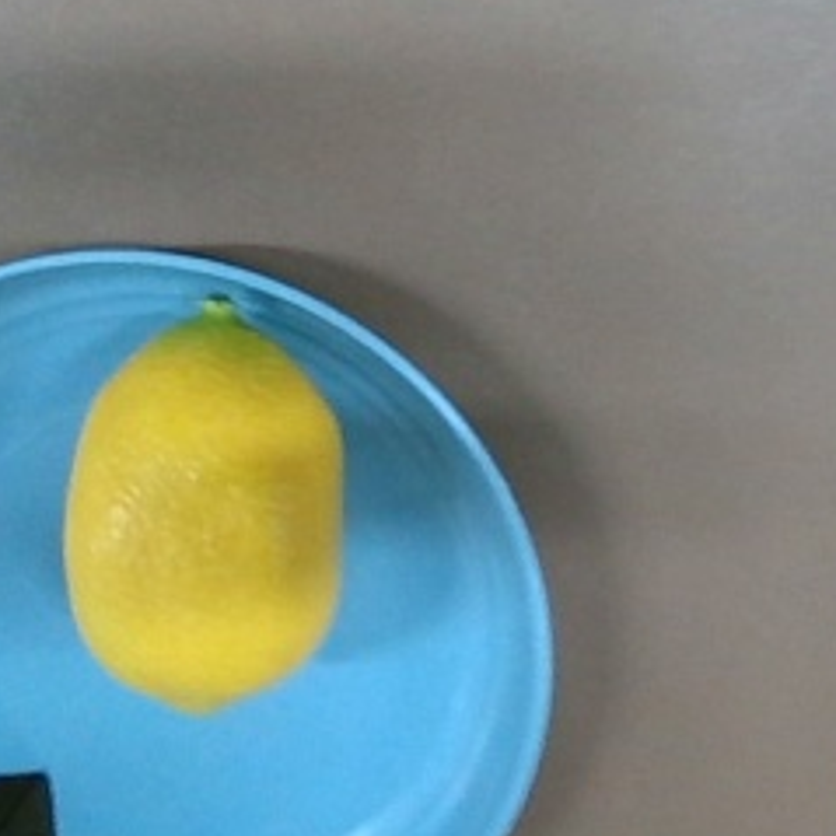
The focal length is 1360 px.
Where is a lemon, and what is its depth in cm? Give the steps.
Position in the image: (204, 515)
Endpoints: (204, 306), (204, 711)
Size in the image = 711 - 306 = 405 px
Actual size ≈ 9.0 cm
Depth = focal length × actual size / size in the image = 1360 × 9.0 / 405 = 30.2 cm
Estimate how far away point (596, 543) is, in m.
0.34
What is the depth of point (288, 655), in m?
0.30
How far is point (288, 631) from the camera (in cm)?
29.5
